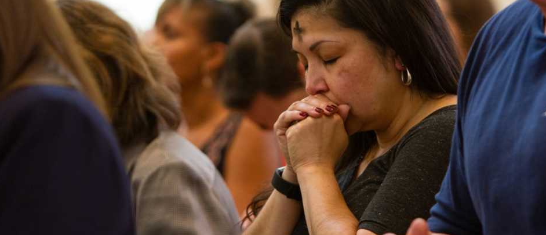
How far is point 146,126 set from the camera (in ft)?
7.64

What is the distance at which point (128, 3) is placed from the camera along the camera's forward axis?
8309 millimetres

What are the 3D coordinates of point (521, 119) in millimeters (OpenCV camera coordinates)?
(390, 4, 1335)

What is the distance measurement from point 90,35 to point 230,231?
66cm

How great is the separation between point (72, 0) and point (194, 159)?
584 millimetres

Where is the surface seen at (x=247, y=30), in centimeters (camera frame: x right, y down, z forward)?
(-11, -39, 383)

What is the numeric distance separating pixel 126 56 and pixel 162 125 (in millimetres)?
213

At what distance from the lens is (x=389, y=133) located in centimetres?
194

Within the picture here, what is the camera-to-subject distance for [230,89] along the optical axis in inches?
156

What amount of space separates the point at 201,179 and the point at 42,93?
3.31 ft

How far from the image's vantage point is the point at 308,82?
6.37 feet

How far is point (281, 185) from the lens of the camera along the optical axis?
2.03 meters

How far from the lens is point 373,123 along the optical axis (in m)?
1.92

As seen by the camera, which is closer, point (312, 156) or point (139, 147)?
point (312, 156)

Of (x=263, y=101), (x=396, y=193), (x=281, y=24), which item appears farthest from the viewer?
(x=263, y=101)

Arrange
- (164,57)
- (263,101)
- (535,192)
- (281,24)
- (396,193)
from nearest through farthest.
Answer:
(535,192), (396,193), (281,24), (164,57), (263,101)

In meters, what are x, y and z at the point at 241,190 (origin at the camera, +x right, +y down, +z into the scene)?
(-0.14, 0.32, 3.71)

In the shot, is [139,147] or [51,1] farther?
[139,147]

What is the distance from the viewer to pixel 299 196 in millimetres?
2007

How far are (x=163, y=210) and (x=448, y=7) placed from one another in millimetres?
2375

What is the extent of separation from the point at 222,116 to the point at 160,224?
211cm

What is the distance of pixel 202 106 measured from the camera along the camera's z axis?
4.28 metres

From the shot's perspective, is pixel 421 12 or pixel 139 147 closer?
pixel 421 12
